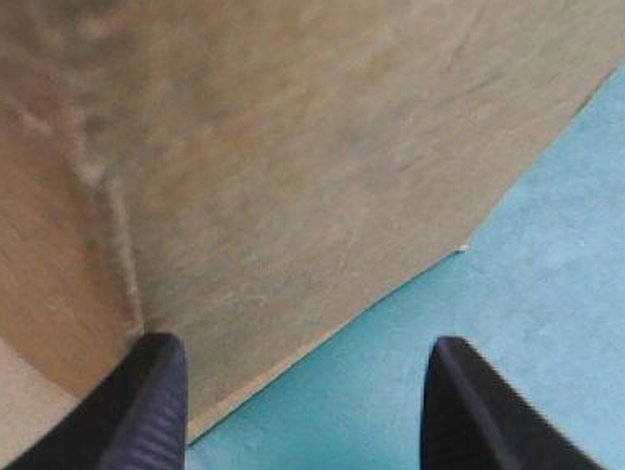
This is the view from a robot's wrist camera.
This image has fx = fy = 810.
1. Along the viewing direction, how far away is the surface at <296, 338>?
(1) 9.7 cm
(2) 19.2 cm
2
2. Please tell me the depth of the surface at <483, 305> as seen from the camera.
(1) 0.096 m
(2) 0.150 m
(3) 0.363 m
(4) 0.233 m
4
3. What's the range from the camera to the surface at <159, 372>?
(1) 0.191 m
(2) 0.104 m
2
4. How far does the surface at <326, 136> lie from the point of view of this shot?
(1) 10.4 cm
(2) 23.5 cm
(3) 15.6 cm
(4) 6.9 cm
1
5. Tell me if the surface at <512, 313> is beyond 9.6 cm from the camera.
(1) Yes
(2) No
1
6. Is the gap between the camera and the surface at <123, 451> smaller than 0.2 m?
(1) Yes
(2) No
1
